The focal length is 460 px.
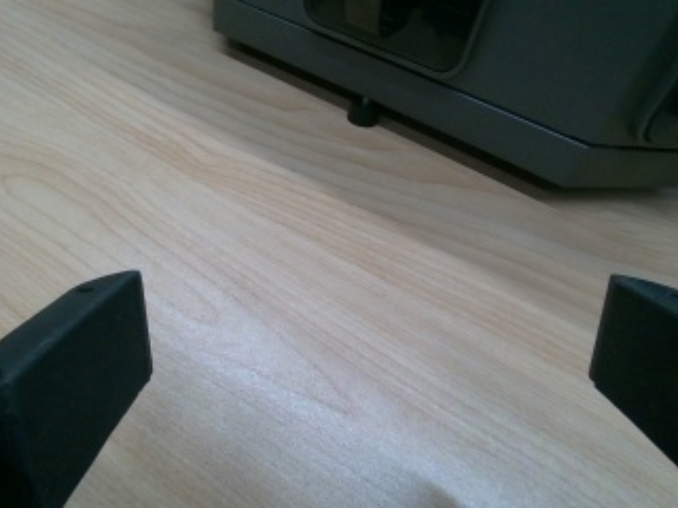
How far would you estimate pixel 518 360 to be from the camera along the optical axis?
17.3 cm

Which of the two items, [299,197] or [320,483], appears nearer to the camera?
[320,483]

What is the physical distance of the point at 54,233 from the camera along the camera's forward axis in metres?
0.18

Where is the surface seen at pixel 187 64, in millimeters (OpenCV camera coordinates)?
(-100, -125, 300)

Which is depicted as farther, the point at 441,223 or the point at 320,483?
the point at 441,223

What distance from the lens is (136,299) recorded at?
87 millimetres

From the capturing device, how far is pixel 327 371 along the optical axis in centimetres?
15.5

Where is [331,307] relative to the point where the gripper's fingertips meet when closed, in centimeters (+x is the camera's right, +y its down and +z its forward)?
(-0.9, 1.4, 6.3)

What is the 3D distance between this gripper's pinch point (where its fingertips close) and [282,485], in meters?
0.06

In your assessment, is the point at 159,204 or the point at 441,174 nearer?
the point at 159,204

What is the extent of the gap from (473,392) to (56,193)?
18.5 cm

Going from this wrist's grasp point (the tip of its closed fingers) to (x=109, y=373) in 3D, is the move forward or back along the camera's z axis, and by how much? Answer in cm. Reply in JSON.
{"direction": "back", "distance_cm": 3.5}

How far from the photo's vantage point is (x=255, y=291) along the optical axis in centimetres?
17.4

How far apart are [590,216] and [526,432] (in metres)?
0.14

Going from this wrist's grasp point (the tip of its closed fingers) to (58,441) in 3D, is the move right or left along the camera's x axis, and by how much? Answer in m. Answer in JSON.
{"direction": "left", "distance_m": 0.046}

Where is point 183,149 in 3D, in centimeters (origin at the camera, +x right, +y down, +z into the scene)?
(-7.9, -5.3, 23.1)

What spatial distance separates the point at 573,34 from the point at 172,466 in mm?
222

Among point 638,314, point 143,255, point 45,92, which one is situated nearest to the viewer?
point 638,314

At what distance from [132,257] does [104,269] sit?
11 millimetres

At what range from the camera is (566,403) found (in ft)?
0.54

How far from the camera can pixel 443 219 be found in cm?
22.6

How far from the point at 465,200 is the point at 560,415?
0.12m

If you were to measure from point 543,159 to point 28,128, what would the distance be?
256 mm

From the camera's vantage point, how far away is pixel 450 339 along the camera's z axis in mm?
174

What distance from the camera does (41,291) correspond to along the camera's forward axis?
0.517ft

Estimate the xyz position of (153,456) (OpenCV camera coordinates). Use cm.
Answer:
(-5.1, 5.6, 12.6)

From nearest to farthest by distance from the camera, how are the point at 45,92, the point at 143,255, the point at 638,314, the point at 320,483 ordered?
the point at 638,314 → the point at 320,483 → the point at 143,255 → the point at 45,92
